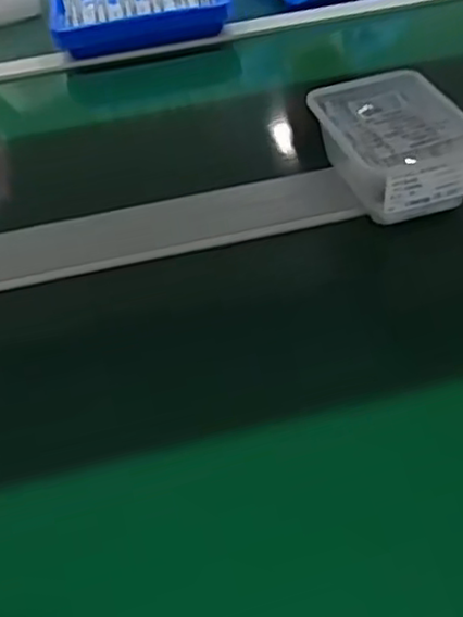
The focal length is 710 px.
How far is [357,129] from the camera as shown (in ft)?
2.088

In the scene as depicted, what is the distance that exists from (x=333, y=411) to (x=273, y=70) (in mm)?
1141

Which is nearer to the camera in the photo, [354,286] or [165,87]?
[354,286]

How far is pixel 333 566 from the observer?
27.66 inches

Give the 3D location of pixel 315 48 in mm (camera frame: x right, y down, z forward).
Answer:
(195, -595, 1646)

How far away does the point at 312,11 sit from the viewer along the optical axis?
109.4cm

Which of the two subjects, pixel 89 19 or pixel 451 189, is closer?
pixel 451 189

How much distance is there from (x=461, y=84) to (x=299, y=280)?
1258 mm

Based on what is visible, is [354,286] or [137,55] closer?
[354,286]

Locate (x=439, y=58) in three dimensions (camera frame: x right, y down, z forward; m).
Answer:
(0.525, -0.628, 1.782)

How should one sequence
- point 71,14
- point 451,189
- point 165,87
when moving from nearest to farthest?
point 451,189 → point 71,14 → point 165,87

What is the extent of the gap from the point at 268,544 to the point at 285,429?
0.117m

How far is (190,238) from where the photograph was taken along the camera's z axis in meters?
0.776

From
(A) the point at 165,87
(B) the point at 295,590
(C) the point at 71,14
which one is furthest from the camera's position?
(A) the point at 165,87

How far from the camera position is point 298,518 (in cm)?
72.0

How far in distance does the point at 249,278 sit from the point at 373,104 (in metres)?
0.215

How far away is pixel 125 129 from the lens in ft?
3.842

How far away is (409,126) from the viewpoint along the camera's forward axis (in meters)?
0.629

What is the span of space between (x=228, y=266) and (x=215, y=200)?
0.072m

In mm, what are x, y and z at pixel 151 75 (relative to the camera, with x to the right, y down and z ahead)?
(-120, -355, 1116)

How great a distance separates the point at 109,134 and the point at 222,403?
60.0cm

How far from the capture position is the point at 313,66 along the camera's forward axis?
1669mm

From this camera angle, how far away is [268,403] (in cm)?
74.8
